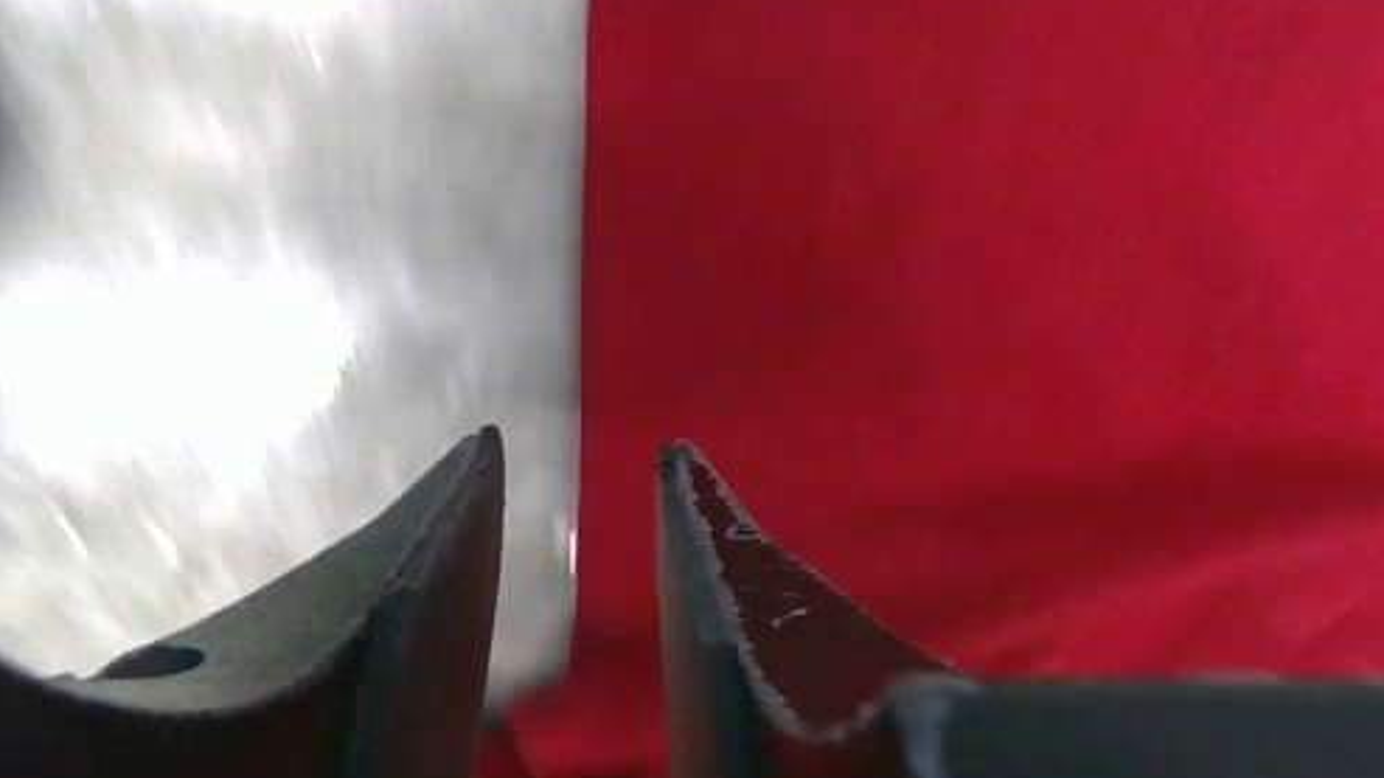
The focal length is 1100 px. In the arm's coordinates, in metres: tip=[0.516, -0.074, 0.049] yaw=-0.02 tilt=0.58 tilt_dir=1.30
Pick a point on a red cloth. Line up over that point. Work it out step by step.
Red cloth: pixel (1054, 226)
Where the gripper would land: (554, 372)
Gap right in the image ≈ 0.082 m
Gap up in the image ≈ 0.024 m
Image right, in the arm's axes = (cos(yaw), sin(yaw)) = (cos(-0.02), sin(-0.02)) = (1.000, -0.020)
Image up, in the arm's axes = (-sin(yaw), cos(yaw)) = (0.020, 1.000)
Move = gap right * image right + gap up * image up = 0.082 * (1.000, -0.020) + 0.024 * (0.020, 1.000) = (0.082, 0.022) m
Target = tip + move = (0.516, -0.074) + (0.082, 0.022) = (0.598, -0.052) m
Length of the move = sqrt(0.082^2 + 0.022^2) = 0.085 m
Lined up already (within 0.02 m)? 0.085 >= 0.02, so no
